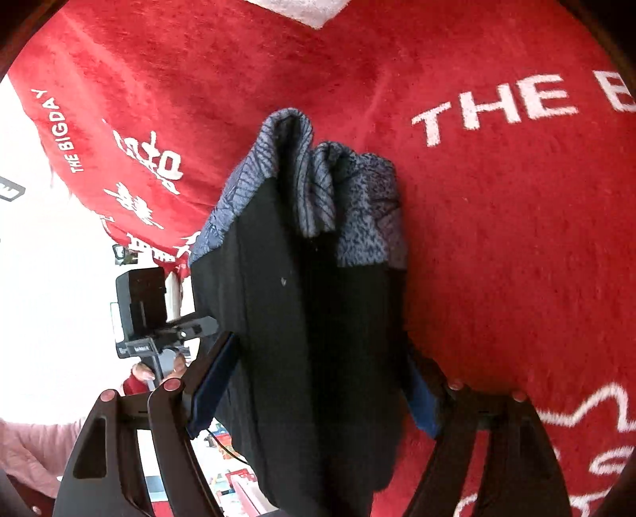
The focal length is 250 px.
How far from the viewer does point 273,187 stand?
9.3 cm

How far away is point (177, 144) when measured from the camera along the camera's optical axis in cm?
21.4

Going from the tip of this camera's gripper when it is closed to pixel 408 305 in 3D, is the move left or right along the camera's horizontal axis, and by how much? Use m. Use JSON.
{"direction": "right", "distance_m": 0.046}

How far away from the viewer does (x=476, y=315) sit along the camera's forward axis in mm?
83

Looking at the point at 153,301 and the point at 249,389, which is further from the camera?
the point at 153,301

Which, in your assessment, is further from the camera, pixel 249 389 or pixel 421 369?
pixel 249 389

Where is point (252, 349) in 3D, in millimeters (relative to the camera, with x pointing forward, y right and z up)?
(106, -28, -36)

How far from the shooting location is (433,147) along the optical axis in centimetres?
10.0

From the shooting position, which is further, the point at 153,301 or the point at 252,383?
the point at 153,301

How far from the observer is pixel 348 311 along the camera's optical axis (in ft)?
0.320

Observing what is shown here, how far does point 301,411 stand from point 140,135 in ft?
0.993

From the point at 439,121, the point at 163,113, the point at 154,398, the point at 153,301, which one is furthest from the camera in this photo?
the point at 153,301

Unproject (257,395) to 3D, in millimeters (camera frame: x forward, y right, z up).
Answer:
(104, -26, -59)

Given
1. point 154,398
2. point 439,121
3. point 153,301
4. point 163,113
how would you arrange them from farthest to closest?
point 153,301 > point 163,113 > point 439,121 > point 154,398

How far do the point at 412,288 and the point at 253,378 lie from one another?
0.088 metres

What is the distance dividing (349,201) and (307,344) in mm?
59

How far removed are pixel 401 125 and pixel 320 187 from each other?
0.073m

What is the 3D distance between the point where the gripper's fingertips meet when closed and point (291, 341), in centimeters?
3.7

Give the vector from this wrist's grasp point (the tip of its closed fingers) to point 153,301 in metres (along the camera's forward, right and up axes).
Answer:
(0.134, -0.205, -0.003)

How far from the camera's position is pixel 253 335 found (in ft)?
0.345

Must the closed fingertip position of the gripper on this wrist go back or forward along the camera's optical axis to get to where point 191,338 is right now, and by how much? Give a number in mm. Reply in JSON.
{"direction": "forward", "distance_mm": 84}

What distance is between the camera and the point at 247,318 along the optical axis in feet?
0.352

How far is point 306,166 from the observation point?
0.299 ft

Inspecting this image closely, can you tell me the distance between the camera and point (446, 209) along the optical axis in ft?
0.317

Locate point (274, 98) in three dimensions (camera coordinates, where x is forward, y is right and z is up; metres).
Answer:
(0.155, -0.030, 0.134)

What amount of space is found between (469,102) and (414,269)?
9.0cm

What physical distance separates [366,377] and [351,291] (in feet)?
0.118
